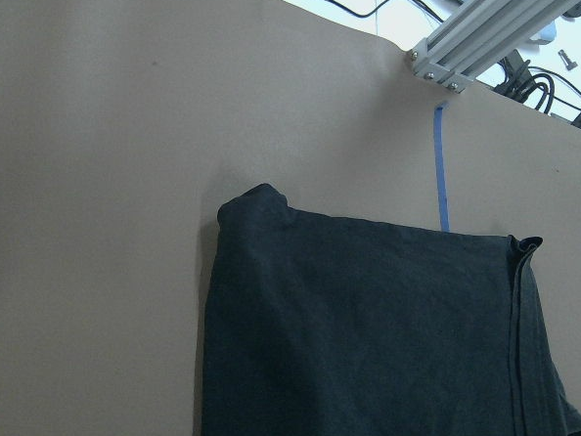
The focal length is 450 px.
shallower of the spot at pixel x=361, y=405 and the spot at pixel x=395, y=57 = The spot at pixel x=361, y=405.
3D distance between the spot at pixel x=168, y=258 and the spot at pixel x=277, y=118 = 15.0 cm.
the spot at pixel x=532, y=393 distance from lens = 39.1 cm.
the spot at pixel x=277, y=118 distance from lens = 37.7 cm.
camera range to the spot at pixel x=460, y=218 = 43.7 cm.
